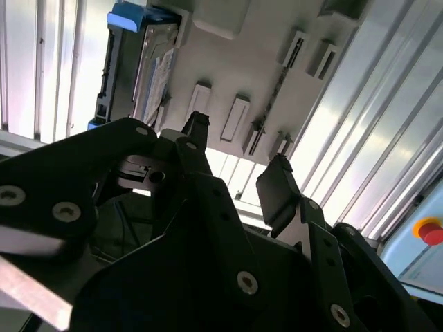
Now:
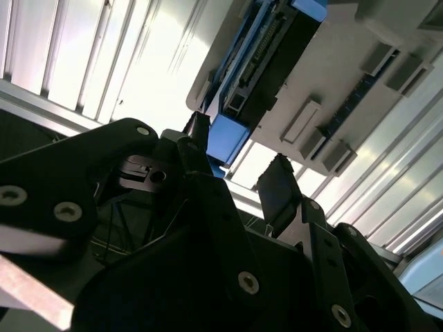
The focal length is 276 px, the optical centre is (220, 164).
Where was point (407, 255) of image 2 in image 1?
[384, 239]
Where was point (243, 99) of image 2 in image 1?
[107, 107]
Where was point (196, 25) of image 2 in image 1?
hidden
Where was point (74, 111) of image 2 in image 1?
[33, 139]
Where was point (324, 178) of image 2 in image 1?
hidden
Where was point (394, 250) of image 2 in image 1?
[369, 235]
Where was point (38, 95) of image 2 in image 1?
[1, 129]
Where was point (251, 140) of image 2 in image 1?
hidden
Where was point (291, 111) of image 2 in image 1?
[223, 111]
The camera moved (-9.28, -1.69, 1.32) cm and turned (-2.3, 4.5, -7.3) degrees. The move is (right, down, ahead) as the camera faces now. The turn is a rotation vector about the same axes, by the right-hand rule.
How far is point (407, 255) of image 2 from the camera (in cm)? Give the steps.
Match in image 1: (384, 239)
Lens distortion: small
Corrected for the turn = (384, 239) rotated by (2.3, -4.5, 7.3) degrees = (345, 242)
Disparity in x = 345 - 407 = -62 px
Pixels from centre = 345 - 220 = 125 px
Depth = (focal length × move right - pixels from centre × move ahead) / disparity = (276 × (-9.28) - 125 × 1.32) / (-62) = (-2561.28 - 165) / (-62) = -2726.28 / (-62) = 44.0 cm
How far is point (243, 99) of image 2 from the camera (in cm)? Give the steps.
Match in image 1: (107, 107)
Lens distortion: small
Corrected for the turn = (107, 107) rotated by (2.3, -4.5, 7.3) degrees = (89, 77)
Disparity in x = 89 - 243 = -154 px
Pixels from centre = 89 - 220 = -131 px
Depth = (focal length × move right - pixels from centre × move ahead) / disparity = (276 × (-9.28) - (-131) × 1.32) / (-154) = (-2561.28 - (-172.92)) / (-154) = -2388.36 / (-154) = 15.5 cm
